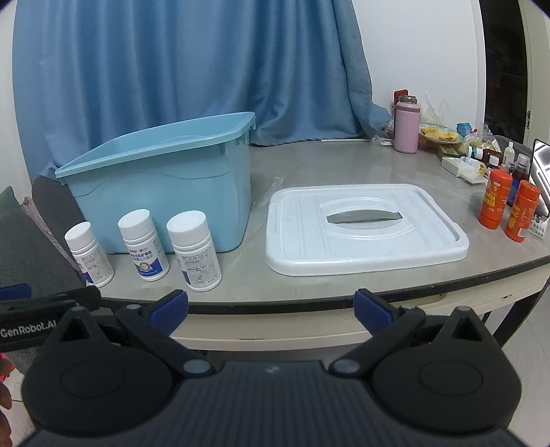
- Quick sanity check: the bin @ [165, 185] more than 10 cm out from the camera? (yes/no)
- Yes.
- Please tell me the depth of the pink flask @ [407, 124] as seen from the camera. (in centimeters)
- ~67.9 cm.
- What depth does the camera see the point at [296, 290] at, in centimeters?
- ~30.6 cm.
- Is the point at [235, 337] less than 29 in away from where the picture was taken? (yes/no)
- Yes.
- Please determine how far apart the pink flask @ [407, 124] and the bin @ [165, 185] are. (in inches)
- ~28.9 in.
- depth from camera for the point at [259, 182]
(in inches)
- ~23.5 in.
